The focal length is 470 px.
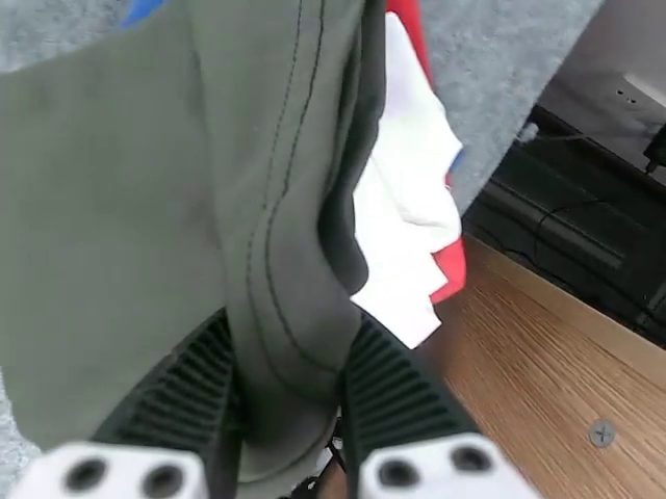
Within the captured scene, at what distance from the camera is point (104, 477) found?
7.2 centimetres

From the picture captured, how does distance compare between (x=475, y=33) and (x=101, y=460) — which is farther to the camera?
(x=475, y=33)

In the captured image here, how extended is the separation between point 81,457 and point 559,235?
104.1 centimetres

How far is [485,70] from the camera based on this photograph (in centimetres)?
23.9

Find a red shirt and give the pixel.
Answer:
(445, 272)

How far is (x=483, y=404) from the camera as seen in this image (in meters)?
0.297

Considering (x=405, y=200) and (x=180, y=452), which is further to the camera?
(x=405, y=200)

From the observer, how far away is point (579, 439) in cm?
24.4

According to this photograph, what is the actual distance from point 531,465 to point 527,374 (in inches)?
2.05

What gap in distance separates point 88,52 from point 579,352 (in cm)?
28.9

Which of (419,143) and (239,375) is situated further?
(419,143)

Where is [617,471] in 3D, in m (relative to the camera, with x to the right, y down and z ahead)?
(0.136, 0.107, 0.220)

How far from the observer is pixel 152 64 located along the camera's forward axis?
0.191 metres

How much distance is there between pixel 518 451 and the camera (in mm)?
265

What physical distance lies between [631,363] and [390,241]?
0.141 meters

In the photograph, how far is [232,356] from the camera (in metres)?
0.108

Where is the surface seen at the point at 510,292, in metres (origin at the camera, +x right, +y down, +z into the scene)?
(0.130, 0.035, 0.337)

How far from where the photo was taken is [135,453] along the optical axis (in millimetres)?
75

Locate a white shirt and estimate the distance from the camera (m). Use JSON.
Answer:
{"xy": [401, 228], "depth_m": 0.225}
